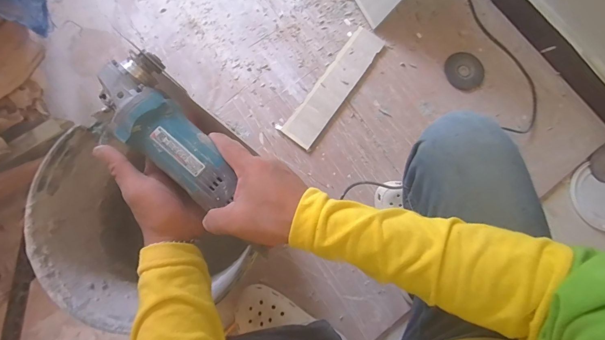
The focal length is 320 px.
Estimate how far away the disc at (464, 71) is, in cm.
81.3
